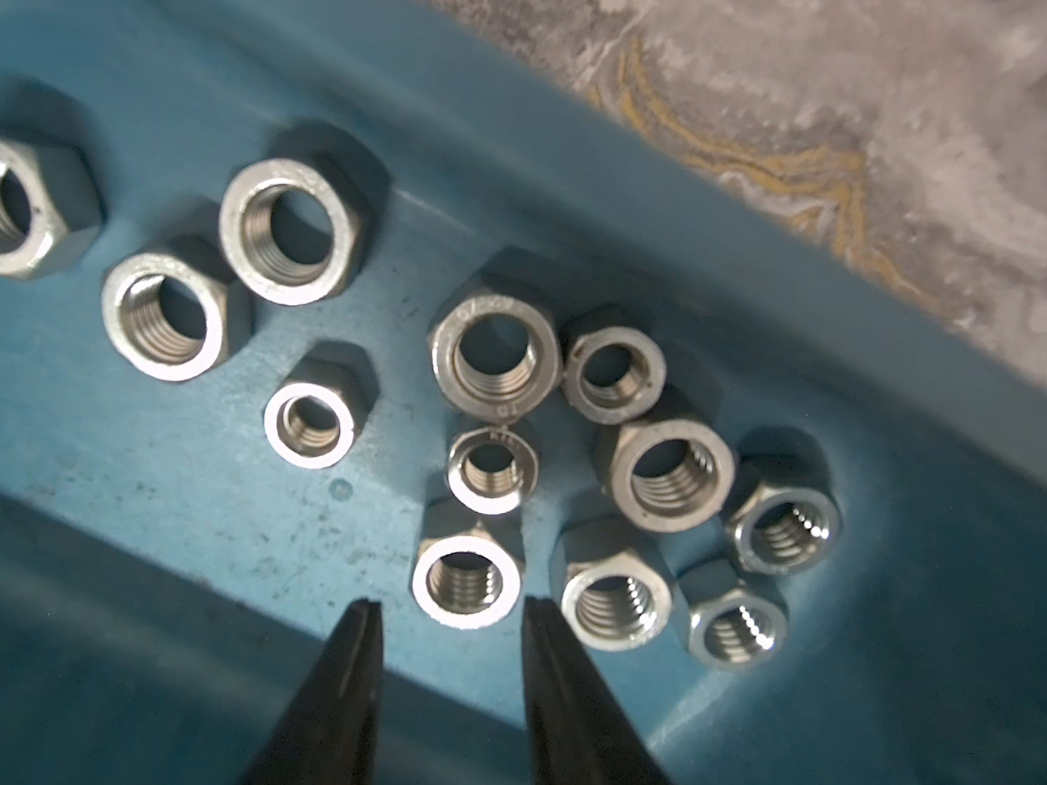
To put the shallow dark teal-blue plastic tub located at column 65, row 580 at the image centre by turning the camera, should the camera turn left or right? Left.
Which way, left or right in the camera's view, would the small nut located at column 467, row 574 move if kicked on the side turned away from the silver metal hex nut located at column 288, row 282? Left.
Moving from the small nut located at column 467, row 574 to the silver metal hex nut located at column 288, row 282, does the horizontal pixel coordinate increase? No.
